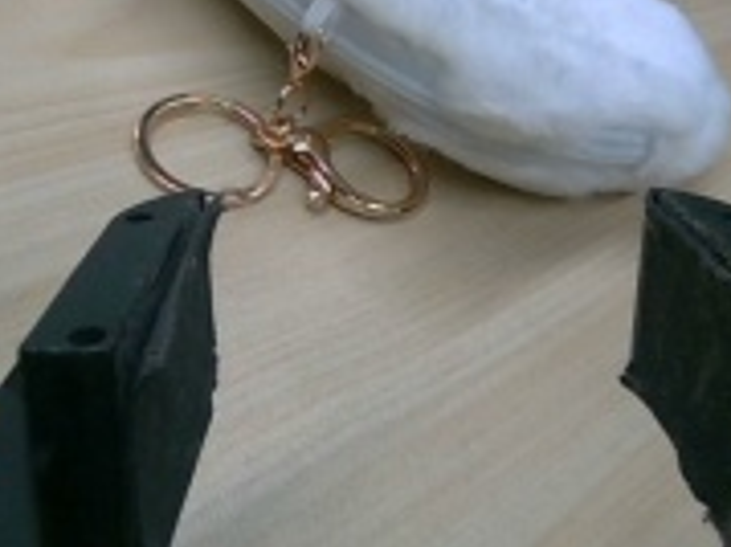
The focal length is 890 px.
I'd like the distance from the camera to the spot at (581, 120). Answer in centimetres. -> 18.7cm.
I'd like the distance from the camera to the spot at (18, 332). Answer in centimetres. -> 13.9cm.
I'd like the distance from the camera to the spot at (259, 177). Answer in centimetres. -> 17.9cm.
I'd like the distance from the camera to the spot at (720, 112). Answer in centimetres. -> 21.4cm.
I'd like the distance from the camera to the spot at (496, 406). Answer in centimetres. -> 16.2cm.
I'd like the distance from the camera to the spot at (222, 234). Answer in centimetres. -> 16.7cm.
